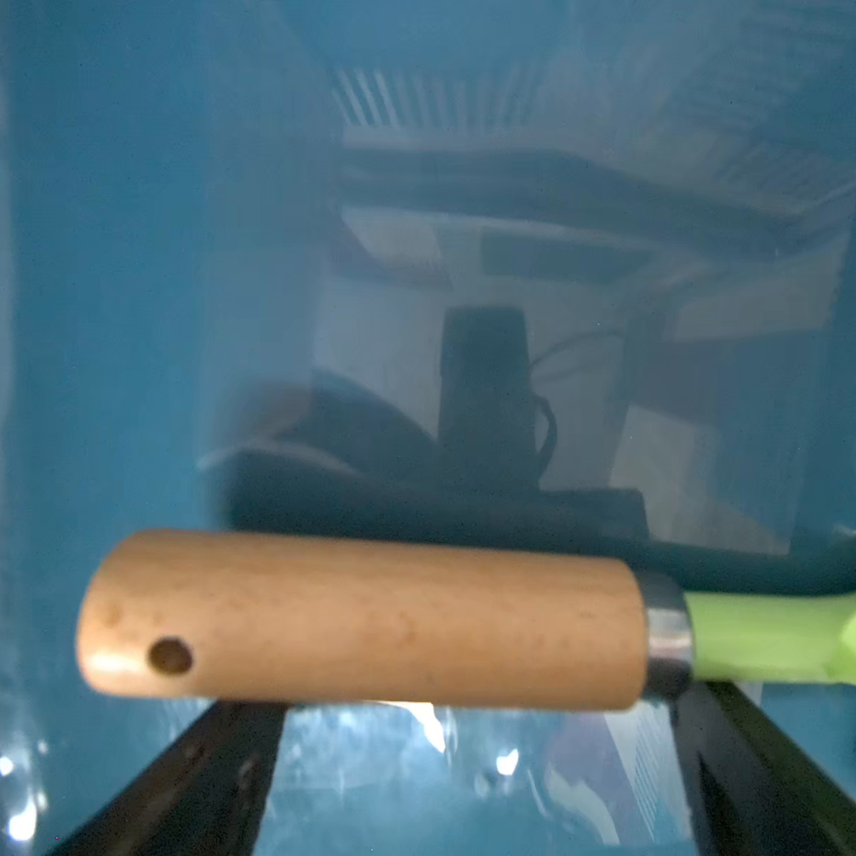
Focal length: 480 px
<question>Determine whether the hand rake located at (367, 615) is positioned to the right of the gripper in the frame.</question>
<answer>Nope</answer>
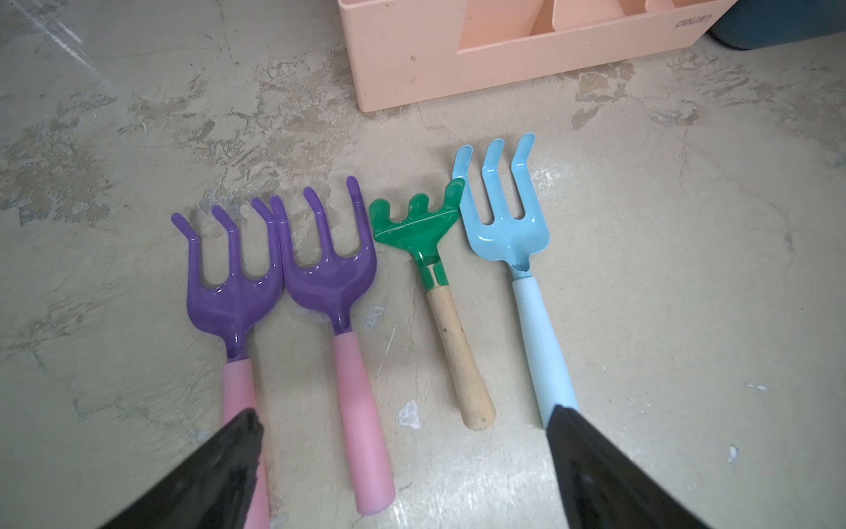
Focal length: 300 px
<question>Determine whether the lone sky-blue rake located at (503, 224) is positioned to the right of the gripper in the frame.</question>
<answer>Yep</answer>
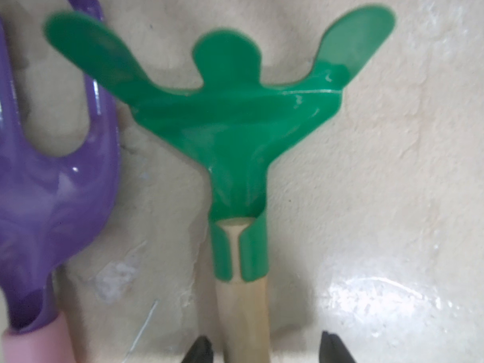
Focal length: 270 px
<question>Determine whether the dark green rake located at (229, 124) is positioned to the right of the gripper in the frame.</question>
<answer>Nope</answer>
